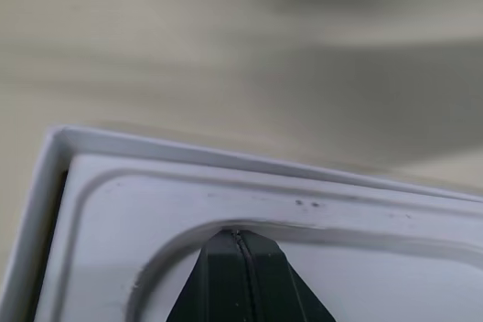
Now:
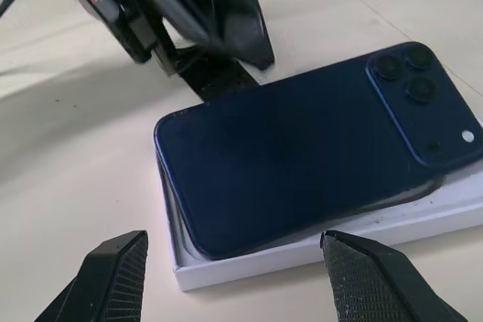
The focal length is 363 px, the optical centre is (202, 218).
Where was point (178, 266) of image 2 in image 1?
moved
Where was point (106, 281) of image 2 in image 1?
on the gripper
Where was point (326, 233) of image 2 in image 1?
on the gripper
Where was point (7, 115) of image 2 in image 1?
out of view
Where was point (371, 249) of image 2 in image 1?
on the gripper
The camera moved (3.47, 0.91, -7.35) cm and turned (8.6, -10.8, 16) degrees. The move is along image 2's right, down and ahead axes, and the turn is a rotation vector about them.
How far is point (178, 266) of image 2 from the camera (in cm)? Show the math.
Match in image 1: it moved, so can't triangulate
Depth by eye ≈ 16.3 cm
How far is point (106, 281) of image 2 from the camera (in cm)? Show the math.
Match in image 1: it moves with the camera, so can't triangulate
Depth by eye ≈ 7.0 cm
